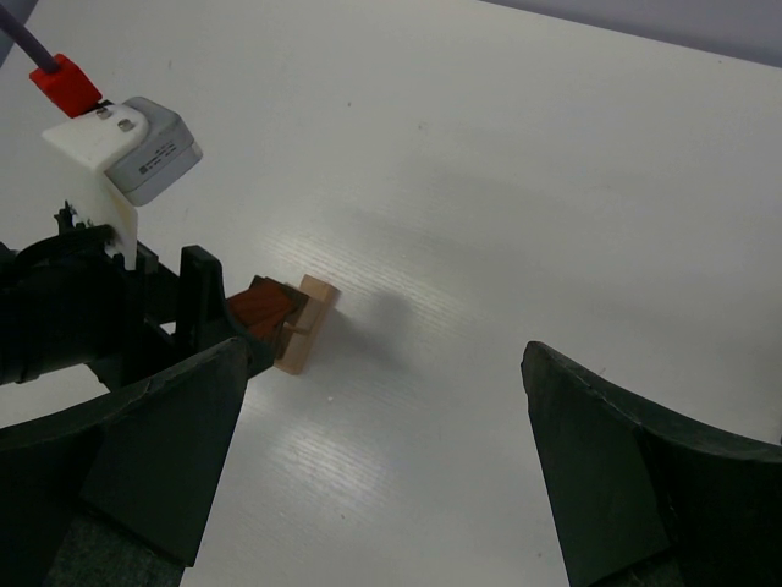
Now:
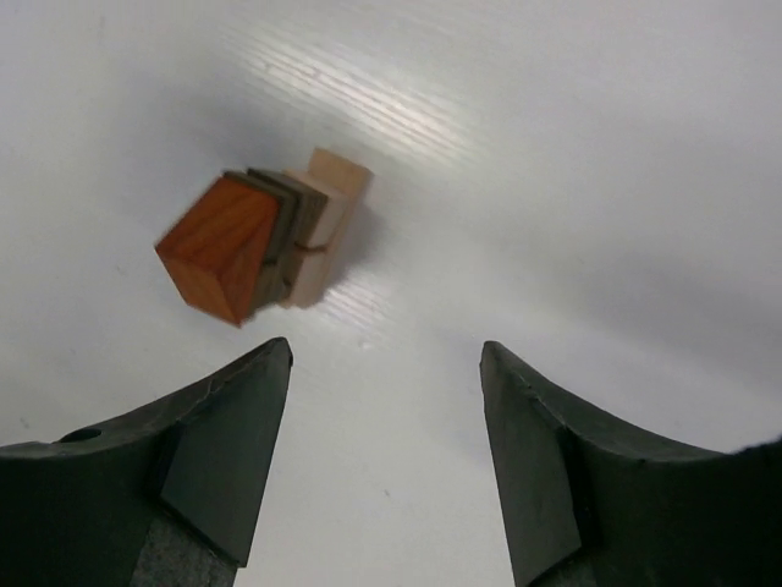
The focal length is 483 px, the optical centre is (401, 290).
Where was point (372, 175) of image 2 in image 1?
[340, 292]
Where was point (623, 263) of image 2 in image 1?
[487, 337]
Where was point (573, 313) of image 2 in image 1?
[461, 370]
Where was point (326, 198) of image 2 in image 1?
[308, 297]
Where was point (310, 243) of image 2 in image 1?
[297, 326]
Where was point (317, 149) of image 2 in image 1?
[305, 275]
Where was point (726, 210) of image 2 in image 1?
[540, 303]
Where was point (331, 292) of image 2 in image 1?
[310, 366]
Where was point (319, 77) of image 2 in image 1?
[310, 239]
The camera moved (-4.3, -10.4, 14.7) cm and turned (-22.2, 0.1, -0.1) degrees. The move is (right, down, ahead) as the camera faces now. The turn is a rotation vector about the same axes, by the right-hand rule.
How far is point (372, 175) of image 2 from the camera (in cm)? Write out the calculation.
Same point in image 1: (340, 292)
Lens distortion: small
With the camera's turn undone = (340, 292) rotated by (22.2, -0.1, 0.1) degrees = (334, 95)
Parallax in y = 95 - 175 = -80 px
Pixels from centre = 95 - 290 = -195 px
Depth = (focal length × move down - pixels from centre × move ahead) / parallax = (483 × (-10.4) - (-195) × 14.7) / (-80) = (-5023.2 - (-2866.5)) / (-80) = -2156.7 / (-80) = 27.0 cm
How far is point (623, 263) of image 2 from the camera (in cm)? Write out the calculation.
Same point in image 1: (487, 337)
Lens distortion: small
With the camera's turn undone = (487, 337) rotated by (22.2, -0.1, 0.1) degrees = (490, 146)
Parallax in x = 490 - 623 = -133 px
Pixels from centre = 490 - 401 = 89 px
Depth = (focal length × move right - pixels from centre × move ahead) / parallax = (483 × (-4.3) - 89 × 14.7) / (-133) = (-2076.9 - 1308.3) / (-133) = -3385.2 / (-133) = 25.5 cm
